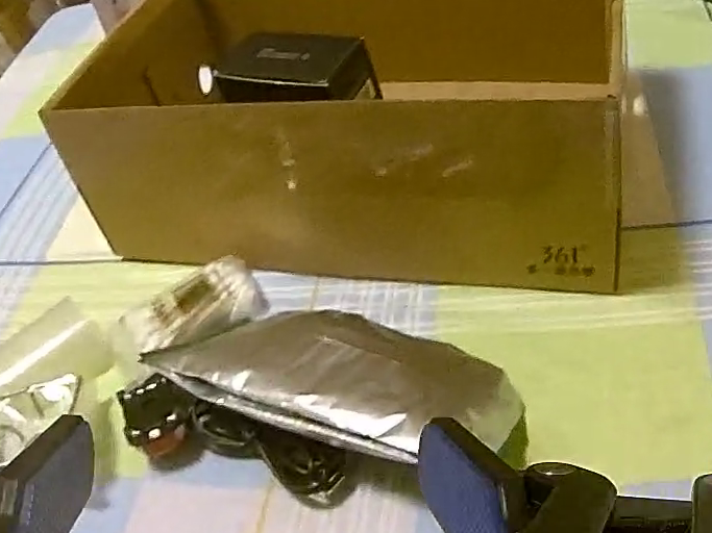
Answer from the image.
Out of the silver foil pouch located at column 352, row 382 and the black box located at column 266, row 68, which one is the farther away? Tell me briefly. The black box is more distant.
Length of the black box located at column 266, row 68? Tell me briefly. It's about 90 mm long.
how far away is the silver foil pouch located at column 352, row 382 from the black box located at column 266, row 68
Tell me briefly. Somewhere around 180 mm.
